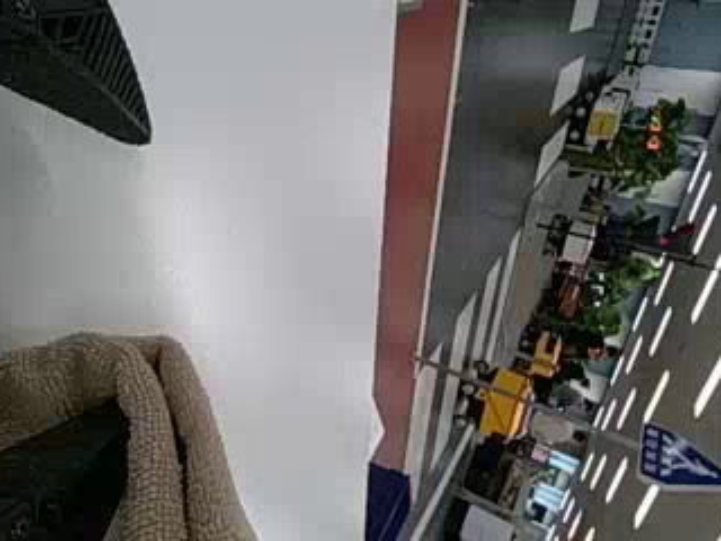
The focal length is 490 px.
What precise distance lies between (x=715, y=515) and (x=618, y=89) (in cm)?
636.4

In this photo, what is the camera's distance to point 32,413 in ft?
0.571

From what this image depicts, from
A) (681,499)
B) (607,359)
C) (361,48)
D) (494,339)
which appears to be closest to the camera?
(361,48)

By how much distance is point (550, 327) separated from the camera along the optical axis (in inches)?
316.52

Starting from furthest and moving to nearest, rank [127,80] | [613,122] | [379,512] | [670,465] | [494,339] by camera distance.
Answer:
[613,122] → [494,339] → [670,465] → [379,512] → [127,80]

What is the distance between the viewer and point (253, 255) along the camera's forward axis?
0.961 feet

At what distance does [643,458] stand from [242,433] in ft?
10.373

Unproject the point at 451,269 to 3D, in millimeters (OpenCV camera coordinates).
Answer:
(697, -9, 3778)

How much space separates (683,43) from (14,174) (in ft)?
35.311

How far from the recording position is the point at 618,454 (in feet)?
23.207

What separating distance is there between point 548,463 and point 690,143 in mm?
5999

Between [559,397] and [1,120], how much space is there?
8.011m

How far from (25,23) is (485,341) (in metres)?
5.872

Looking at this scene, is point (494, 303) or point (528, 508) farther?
point (528, 508)

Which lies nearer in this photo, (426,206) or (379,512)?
(379,512)

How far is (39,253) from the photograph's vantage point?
178 millimetres

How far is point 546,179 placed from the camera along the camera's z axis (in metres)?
6.461

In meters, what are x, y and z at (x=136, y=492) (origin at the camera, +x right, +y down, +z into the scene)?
(-0.074, 0.073, 0.158)

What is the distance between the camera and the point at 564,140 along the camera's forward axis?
7.214m

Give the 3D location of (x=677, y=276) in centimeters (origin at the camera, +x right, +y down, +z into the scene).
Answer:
(502.3, 8.8, 785.3)

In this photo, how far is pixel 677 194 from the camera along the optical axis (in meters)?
8.458

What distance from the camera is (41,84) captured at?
5.27 inches

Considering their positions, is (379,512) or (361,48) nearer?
(361,48)
